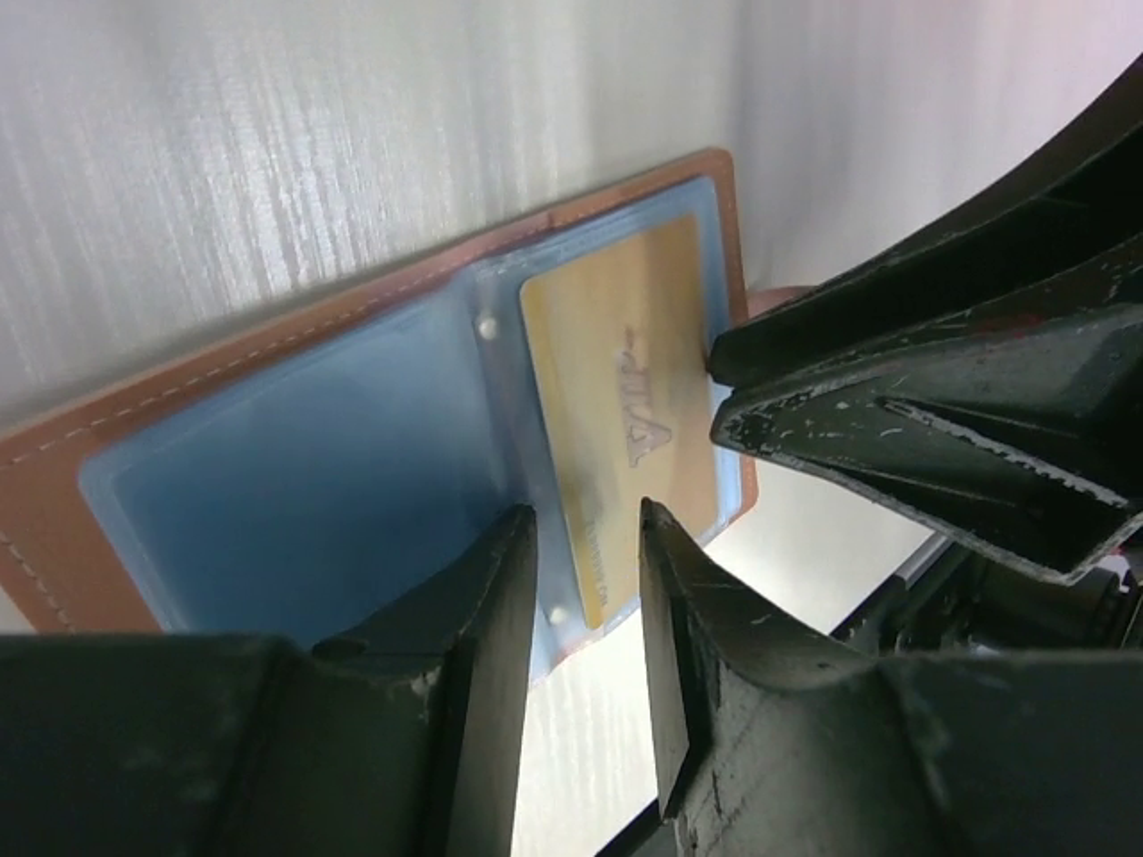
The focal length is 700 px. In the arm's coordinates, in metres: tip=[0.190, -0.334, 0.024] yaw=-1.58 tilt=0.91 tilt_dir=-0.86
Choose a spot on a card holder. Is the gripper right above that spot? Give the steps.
Card holder: pixel (286, 482)
Going straight down, the gripper lands at: (566, 511)
Offset right in the picture ≈ -0.058 m
Offset up in the picture ≈ 0.023 m
Picture right, in the arm's axes = (cos(yaw), sin(yaw)) = (cos(-1.58), sin(-1.58)) = (-0.009, -1.000)
Picture up, in the arm's axes = (-sin(yaw), cos(yaw)) = (1.000, -0.009)
Move = offset right · picture right + offset up · picture up = -0.058 · (-0.009, -1.000) + 0.023 · (1.000, -0.009) = (0.024, 0.058) m
Target = tip + move = (0.190, -0.334) + (0.024, 0.058) = (0.214, -0.276) m
Distance to move = √(0.024² + 0.058²) = 0.063 m
Lined up (within 0.02 m)? 0.063 ≥ 0.02, so no
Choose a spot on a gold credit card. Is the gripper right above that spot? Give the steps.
Gold credit card: pixel (625, 411)
Going straight down, the gripper lands at: (566, 511)
Offset right in the picture ≈ 0.018 m
Offset up in the picture ≈ 0.019 m
Picture right, in the arm's axes = (cos(yaw), sin(yaw)) = (cos(-1.58), sin(-1.58)) = (-0.009, -1.000)
Picture up, in the arm's axes = (-sin(yaw), cos(yaw)) = (1.000, -0.009)
Move = offset right · picture right + offset up · picture up = 0.018 · (-0.009, -1.000) + 0.019 · (1.000, -0.009) = (0.019, -0.018) m
Target = tip + move = (0.190, -0.334) + (0.019, -0.018) = (0.209, -0.352) m
Distance to move = √(0.019² + (-0.018)²) = 0.026 m
Lined up (within 0.02 m)? 0.026 ≥ 0.02, so no
